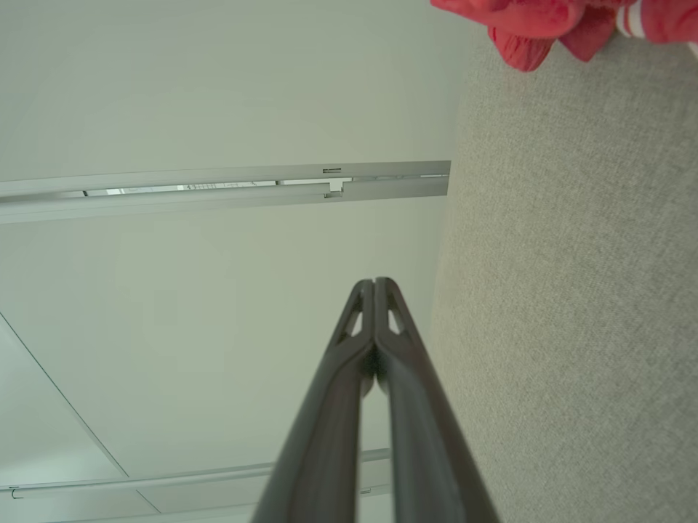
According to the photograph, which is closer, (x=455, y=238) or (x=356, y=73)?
(x=455, y=238)

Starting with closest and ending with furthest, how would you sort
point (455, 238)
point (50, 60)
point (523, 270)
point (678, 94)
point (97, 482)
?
1. point (678, 94)
2. point (523, 270)
3. point (455, 238)
4. point (50, 60)
5. point (97, 482)

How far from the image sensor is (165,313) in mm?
696

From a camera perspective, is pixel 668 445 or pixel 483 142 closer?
pixel 668 445

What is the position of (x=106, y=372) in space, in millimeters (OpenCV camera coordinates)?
(-506, 232, 760)

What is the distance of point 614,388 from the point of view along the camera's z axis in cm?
15.8

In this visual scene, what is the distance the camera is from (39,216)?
573 millimetres

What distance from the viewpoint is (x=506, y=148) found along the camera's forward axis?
234 millimetres

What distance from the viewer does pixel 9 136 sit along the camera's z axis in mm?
515

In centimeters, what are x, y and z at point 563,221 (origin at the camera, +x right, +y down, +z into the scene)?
(11.3, -2.1, 18.3)

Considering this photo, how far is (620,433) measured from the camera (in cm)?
15.7

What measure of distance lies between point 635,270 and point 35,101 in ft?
2.281

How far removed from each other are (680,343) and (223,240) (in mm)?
611

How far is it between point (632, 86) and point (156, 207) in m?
0.616

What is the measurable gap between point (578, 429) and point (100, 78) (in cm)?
65.1

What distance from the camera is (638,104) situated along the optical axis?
135mm

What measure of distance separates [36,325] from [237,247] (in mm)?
421

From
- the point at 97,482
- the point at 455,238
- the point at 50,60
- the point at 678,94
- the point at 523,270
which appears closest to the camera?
the point at 678,94

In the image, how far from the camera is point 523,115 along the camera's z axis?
214mm

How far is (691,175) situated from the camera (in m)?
0.117

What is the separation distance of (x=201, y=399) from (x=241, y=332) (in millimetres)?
233

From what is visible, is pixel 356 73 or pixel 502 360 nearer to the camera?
pixel 502 360

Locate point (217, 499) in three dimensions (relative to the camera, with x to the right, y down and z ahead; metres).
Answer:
(-0.390, 0.711, 1.071)
